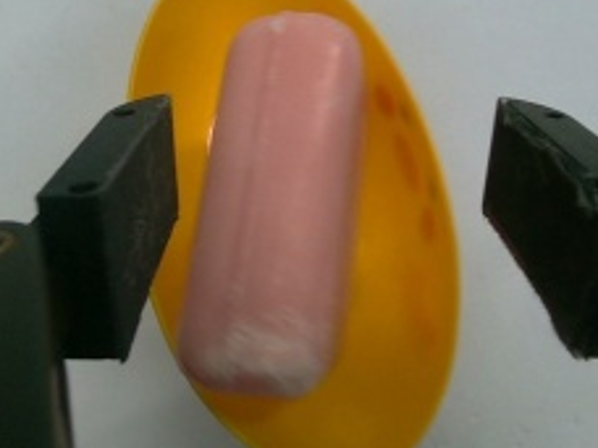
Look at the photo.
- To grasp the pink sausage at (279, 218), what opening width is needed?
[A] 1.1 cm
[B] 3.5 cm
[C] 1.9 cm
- [B]
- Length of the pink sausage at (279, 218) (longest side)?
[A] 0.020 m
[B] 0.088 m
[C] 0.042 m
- [B]
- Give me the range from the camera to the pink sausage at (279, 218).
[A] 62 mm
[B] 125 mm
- [B]
